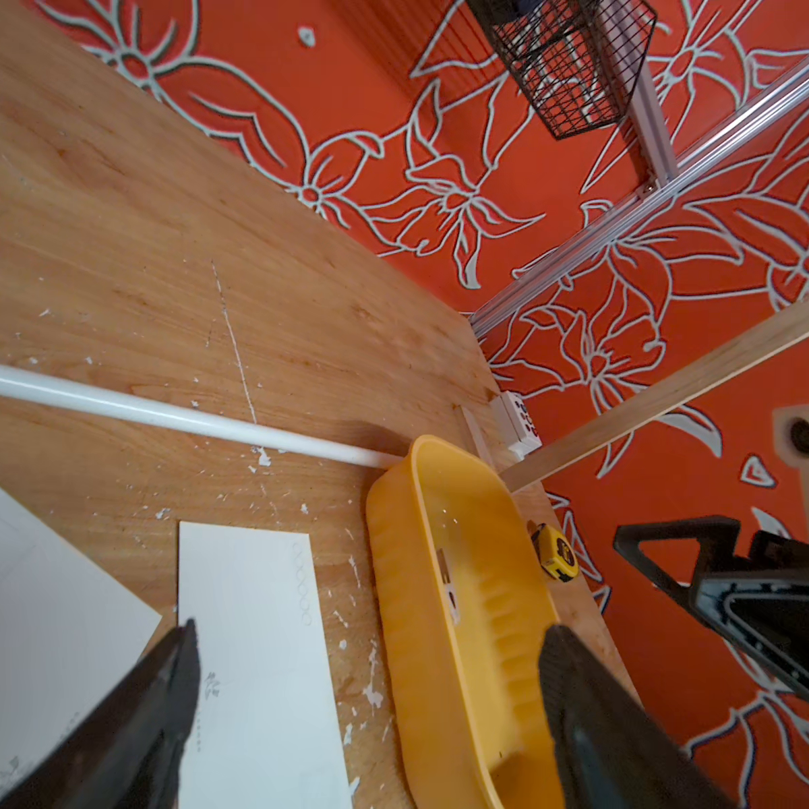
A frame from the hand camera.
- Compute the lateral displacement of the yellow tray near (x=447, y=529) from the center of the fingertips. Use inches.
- Right 2.9 inches
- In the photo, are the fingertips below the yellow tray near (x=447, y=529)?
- Yes
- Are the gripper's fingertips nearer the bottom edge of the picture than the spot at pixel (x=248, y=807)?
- No
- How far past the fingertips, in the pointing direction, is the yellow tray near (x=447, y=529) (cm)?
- 27.1 centimeters
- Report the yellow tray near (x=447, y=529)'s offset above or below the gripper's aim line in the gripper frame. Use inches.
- Down 8.7 inches
